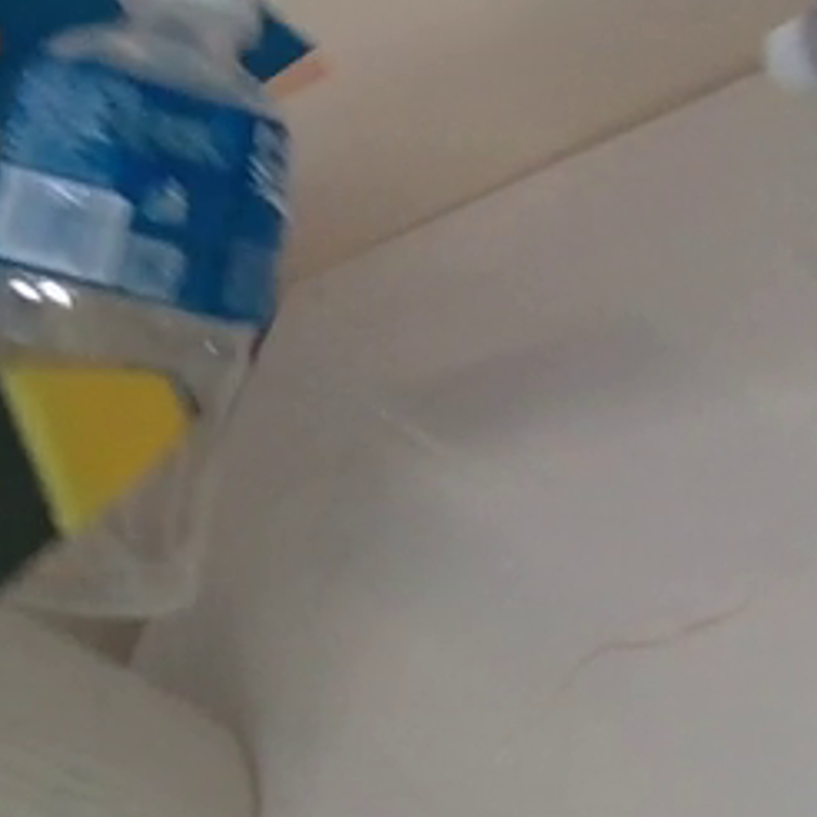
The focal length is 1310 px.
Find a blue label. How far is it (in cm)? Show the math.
Position in the image: (137, 187)
Edges: (3, 152), (283, 222)
Apparent size = sqrt((283 - 3)^2 + (222 - 152)^2) = 289 px
Physical size ≈ 6.0 cm
Distance from the camera = focal length * physical size / apparent size = 1310 * 6.0 / 289 = 27.2 cm
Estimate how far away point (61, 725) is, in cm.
51.2
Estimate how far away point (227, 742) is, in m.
0.613
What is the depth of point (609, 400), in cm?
56.4
